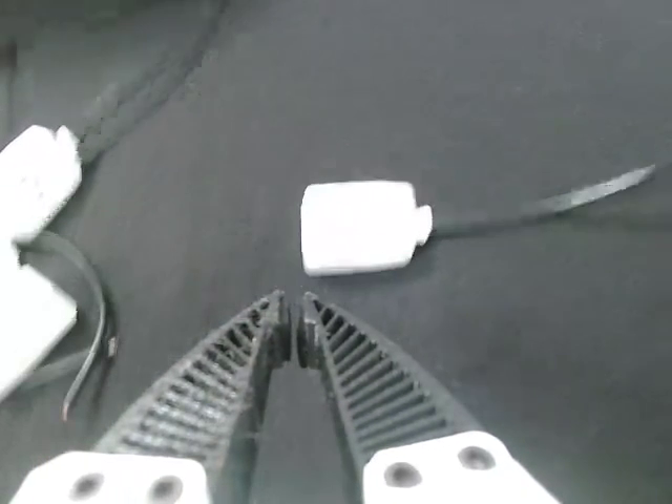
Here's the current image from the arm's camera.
For my lab report, what is the width of the white plug block @ 360,226? (in m) Format: JSON
Answer:
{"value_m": 0.056}
What's the z-distance of the white plug block @ 360,226 from the camera? (in m) Format: JSON
Answer:
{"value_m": 0.201}
